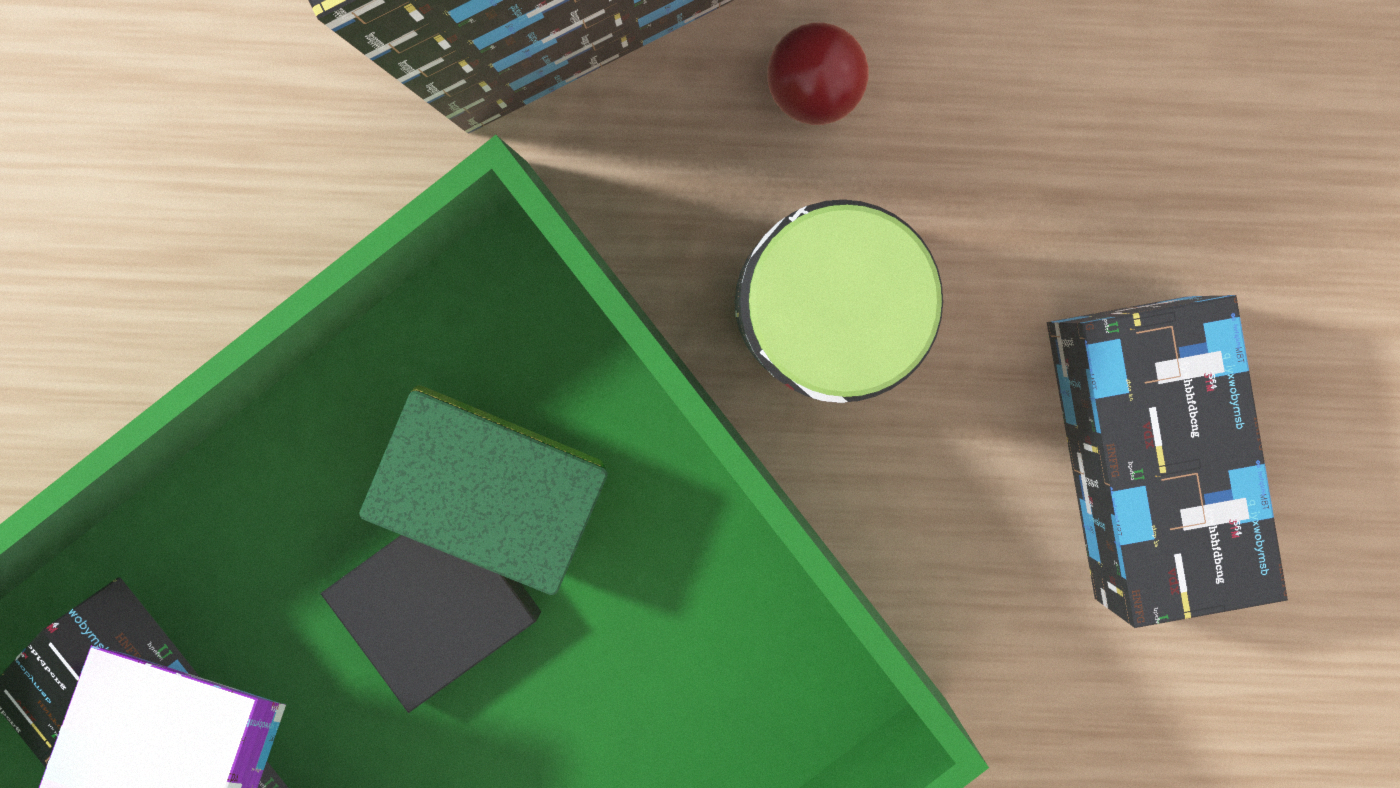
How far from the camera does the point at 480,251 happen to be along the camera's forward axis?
0.781 metres

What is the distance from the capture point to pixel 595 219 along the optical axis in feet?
2.571

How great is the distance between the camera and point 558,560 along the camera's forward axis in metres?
0.731

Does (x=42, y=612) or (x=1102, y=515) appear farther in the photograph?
(x=42, y=612)

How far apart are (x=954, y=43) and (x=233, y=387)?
33.9cm

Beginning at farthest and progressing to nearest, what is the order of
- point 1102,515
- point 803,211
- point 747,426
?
1. point 747,426
2. point 1102,515
3. point 803,211

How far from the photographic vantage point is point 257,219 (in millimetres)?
784

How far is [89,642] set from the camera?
0.704 meters

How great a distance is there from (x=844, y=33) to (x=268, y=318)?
0.265 m

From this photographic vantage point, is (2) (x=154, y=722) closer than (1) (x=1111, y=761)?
Yes

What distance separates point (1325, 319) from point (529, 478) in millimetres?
355

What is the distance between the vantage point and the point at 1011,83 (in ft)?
2.562

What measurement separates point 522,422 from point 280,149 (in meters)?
0.159

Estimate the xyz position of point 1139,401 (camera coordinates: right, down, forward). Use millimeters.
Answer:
(175, 3, 713)

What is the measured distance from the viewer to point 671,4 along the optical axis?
0.712 m

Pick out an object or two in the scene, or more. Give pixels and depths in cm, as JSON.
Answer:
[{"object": "sponge", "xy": [484, 490], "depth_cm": 72.5}]

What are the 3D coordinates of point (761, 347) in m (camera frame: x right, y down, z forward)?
(0.022, -0.017, 0.654)

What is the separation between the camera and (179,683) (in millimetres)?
674
